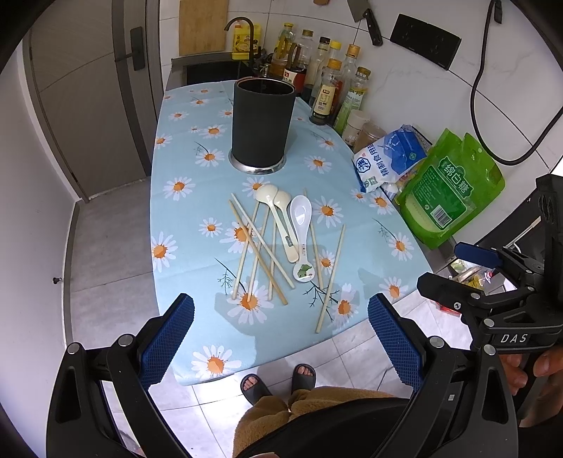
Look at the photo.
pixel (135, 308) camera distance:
981mm
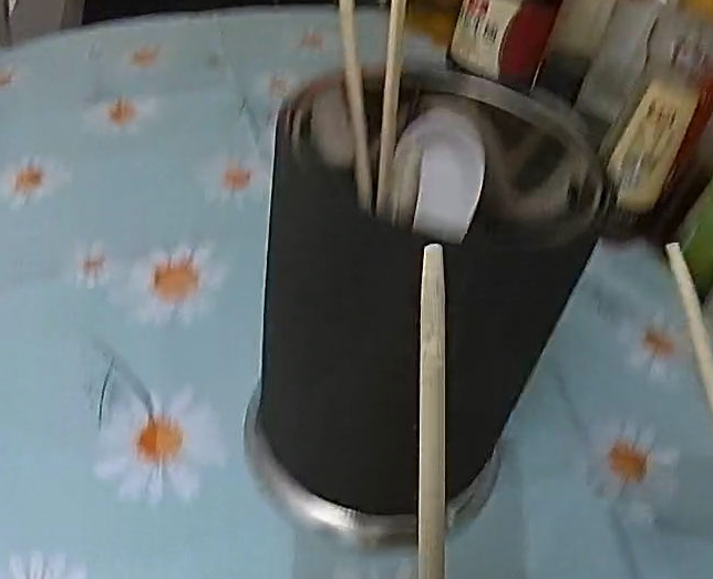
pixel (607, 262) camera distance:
442mm
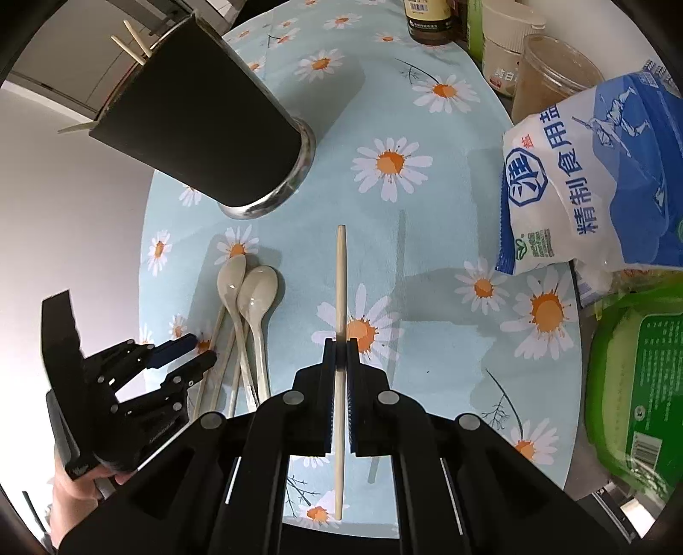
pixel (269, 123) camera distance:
163mm
